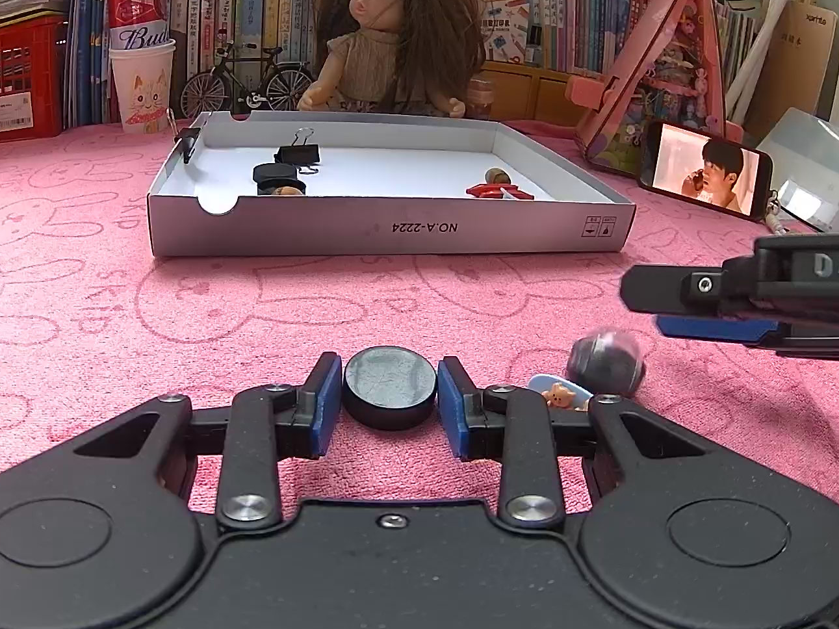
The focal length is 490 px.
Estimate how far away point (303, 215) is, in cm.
24.5
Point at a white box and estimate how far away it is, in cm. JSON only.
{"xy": [388, 229], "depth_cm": 26.0}
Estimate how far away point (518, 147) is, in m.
0.450
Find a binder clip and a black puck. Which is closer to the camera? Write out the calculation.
Binder clip: pixel (299, 154), depth ≈ 38.5 cm
Black puck: pixel (390, 386), depth ≈ 15.6 cm
Compare the depths: 15.6 < 38.5
Closer: black puck
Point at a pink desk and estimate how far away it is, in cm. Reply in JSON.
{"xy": [70, 295], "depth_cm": 19.8}
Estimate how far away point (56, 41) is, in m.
0.428
